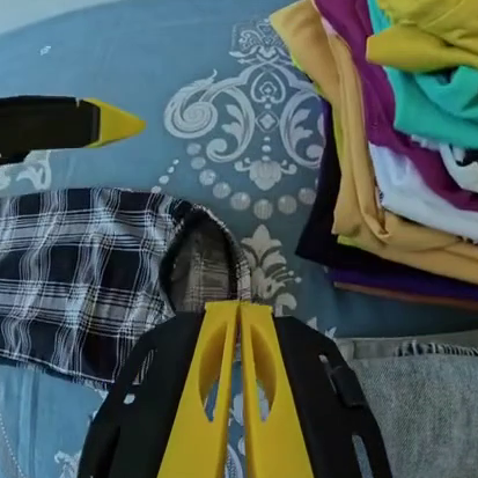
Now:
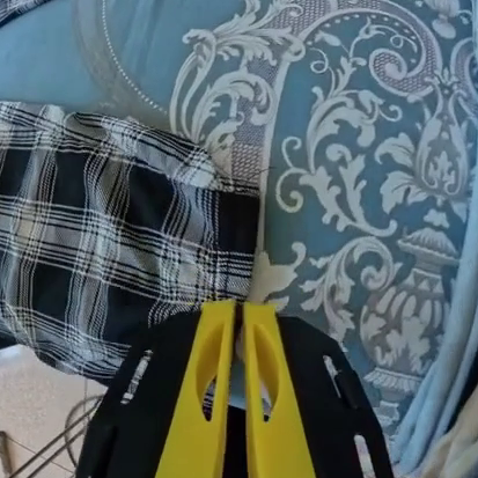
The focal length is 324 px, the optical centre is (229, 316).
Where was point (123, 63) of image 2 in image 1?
[20, 464]
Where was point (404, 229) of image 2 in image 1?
out of view
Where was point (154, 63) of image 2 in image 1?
[40, 473]
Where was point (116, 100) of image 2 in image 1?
out of view
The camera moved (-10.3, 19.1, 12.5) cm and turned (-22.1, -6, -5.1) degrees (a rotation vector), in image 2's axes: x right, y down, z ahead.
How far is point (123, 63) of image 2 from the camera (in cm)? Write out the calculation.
In image 1: (20, 464)
Lens distortion: too large to triangulate
Depth by eye: about 17.9 cm
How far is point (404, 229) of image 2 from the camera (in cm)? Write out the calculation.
In image 1: out of view, so can't triangulate
Depth by eye: about 16.4 cm
